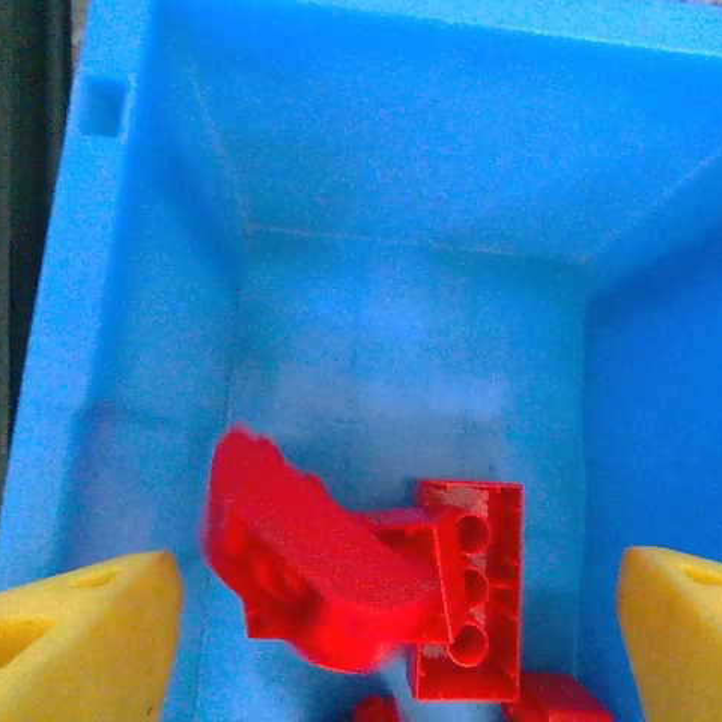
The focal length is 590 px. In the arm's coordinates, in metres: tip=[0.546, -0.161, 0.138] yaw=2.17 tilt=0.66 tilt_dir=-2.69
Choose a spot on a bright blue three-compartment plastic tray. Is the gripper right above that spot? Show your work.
Bright blue three-compartment plastic tray: pixel (536, 244)
Going straight down, the gripper lands at: (370, 549)
Gap right in the picture: about 0.060 m
Gap up in the picture: about 0.097 m
Picture right, in the arm's axes = (cos(yaw), sin(yaw)) = (cos(2.17), sin(2.17)) = (-0.564, 0.826)
Picture up, in the arm's axes = (-sin(yaw), cos(yaw)) = (-0.826, -0.564)
Move = gap right * picture right + gap up * picture up = 0.060 * (-0.564, 0.826) + 0.097 * (-0.826, -0.564) = (-0.114, -0.005) m
Target = tip + move = (0.546, -0.161) + (-0.114, -0.005) = (0.432, -0.166) m
Length of the move = sqrt((-0.114)^2 + (-0.005)^2) = 0.114 m
Lined up (within 0.02 m)? 0.114 >= 0.02, so no
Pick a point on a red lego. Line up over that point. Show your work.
Red lego: pixel (552, 698)
Going straight down, the gripper lands at: (370, 549)
Gap right in the picture: about 0.060 m
Gap up in the picture: about -0.049 m
Picture right, in the arm's axes = (cos(yaw), sin(yaw)) = (cos(2.17), sin(2.17)) = (-0.564, 0.826)
Picture up, in the arm's axes = (-sin(yaw), cos(yaw)) = (-0.826, -0.564)
Move = gap right * picture right + gap up * picture up = 0.060 * (-0.564, 0.826) + (-0.049) * (-0.826, -0.564) = (0.007, 0.077) m
Target = tip + move = (0.546, -0.161) + (0.007, 0.077) = (0.553, -0.084) m
Length of the move = sqrt(0.007^2 + 0.077^2) = 0.077 m
Lined up before moving (within 0.02 m)? 0.077 >= 0.02, so no
